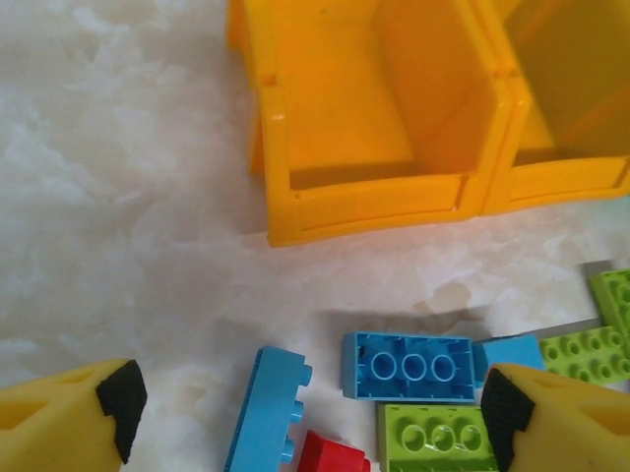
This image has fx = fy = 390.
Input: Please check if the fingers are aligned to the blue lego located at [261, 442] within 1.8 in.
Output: no
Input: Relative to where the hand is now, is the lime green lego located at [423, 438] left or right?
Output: right
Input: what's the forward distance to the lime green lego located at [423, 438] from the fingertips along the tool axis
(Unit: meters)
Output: about 0.059 m
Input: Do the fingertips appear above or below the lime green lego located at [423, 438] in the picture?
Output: above
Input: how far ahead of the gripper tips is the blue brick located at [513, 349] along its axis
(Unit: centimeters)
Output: about 8.2 cm
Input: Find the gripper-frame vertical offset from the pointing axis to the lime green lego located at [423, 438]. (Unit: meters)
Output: down 0.100 m
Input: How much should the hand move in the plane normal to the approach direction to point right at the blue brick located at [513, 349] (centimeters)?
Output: right 10.3 cm, down 6.4 cm
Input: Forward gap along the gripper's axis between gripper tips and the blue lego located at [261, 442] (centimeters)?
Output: about 3.6 cm
